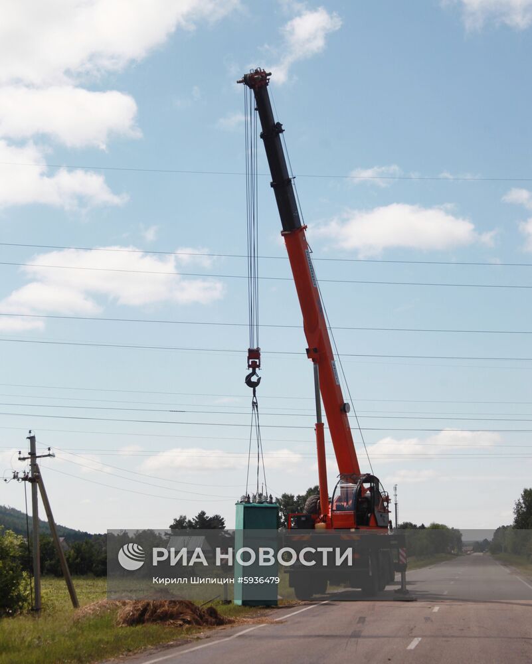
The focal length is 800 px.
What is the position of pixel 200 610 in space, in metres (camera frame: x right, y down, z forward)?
(-1.57, 6.73, 19.25)

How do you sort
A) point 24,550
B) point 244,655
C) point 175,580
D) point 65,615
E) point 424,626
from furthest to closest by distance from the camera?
point 175,580 → point 24,550 → point 65,615 → point 424,626 → point 244,655

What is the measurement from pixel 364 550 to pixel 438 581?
13.6m

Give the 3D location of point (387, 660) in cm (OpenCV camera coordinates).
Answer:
(187, 506, 1227)

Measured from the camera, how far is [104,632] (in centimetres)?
1659

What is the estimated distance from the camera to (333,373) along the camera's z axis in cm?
2645

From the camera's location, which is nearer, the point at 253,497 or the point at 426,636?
the point at 426,636

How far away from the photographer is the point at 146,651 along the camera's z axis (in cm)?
1484

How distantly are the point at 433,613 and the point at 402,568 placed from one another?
351 inches

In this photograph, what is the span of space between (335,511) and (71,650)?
1306 centimetres

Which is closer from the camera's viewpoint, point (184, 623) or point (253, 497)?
point (184, 623)

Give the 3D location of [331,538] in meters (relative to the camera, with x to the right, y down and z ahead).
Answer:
(2.09, 6.65, 25.62)

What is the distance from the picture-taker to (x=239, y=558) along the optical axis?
22.5 metres

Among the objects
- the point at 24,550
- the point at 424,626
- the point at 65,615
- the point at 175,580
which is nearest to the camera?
the point at 424,626

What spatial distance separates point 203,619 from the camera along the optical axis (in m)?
18.8

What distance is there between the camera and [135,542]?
42.7 m

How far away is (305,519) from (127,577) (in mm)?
17381

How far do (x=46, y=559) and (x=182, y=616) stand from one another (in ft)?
163

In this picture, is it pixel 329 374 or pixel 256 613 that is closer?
pixel 256 613

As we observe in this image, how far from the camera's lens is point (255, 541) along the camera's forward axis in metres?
22.8

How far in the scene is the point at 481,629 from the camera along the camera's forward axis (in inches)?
645

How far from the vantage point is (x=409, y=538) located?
72.3 meters

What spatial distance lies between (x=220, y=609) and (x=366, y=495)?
7.27m
